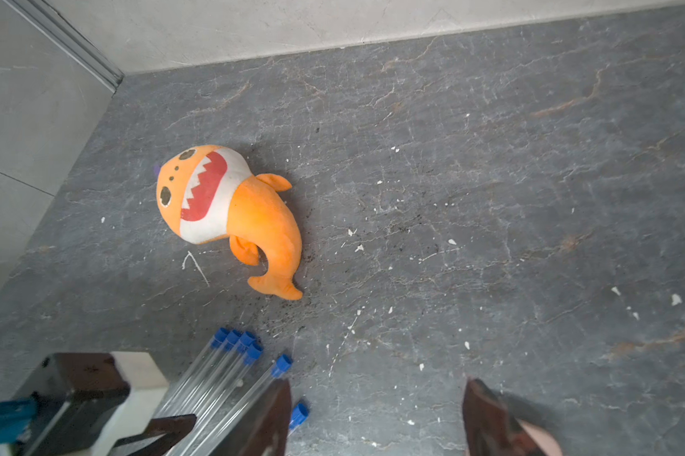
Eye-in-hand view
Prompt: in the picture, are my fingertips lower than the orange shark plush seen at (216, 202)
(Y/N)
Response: Y

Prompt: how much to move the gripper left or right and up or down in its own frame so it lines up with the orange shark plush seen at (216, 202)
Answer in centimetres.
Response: left 19.1 centimetres / down 2.8 centimetres

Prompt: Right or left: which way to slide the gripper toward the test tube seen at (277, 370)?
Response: left

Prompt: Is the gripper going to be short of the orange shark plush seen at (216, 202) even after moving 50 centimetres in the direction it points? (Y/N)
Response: N

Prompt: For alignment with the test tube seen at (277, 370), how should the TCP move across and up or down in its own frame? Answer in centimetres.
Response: left 11.3 centimetres / down 17.2 centimetres

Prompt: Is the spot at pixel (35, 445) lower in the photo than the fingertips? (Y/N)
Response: Y

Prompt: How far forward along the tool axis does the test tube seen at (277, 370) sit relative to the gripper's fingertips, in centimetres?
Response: 14.4 centimetres

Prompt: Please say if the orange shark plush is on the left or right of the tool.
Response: left

